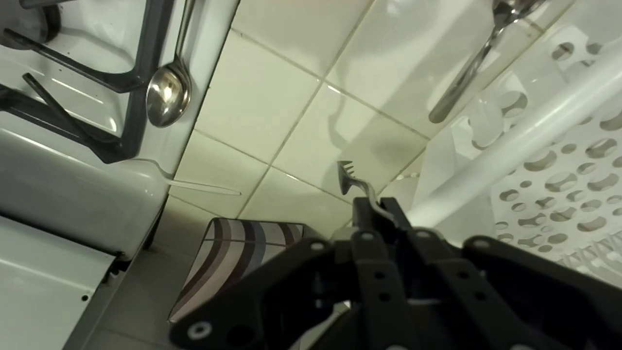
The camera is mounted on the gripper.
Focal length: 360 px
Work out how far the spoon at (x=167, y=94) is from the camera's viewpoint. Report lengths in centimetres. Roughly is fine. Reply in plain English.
The distance between the lens and the spoon at (x=167, y=94) is 31 cm.
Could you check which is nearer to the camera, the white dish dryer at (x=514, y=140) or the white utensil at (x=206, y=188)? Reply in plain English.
In this photo, of the white dish dryer at (x=514, y=140) and the white utensil at (x=206, y=188), the one closer to the camera is the white dish dryer.
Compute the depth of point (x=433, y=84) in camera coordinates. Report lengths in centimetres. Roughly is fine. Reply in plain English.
The estimated depth of point (x=433, y=84) from the camera is 28 cm.
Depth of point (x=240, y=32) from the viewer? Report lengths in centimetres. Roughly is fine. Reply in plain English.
The camera sees point (x=240, y=32) at a depth of 27 cm.
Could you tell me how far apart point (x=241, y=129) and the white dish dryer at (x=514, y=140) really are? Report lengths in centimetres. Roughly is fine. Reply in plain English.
A straight line from point (x=241, y=129) to the white dish dryer at (x=514, y=140) would be 23 cm long.
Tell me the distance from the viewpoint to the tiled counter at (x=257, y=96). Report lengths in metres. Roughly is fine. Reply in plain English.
Along the camera's viewing axis, the tiled counter at (x=257, y=96) is 0.31 m out.
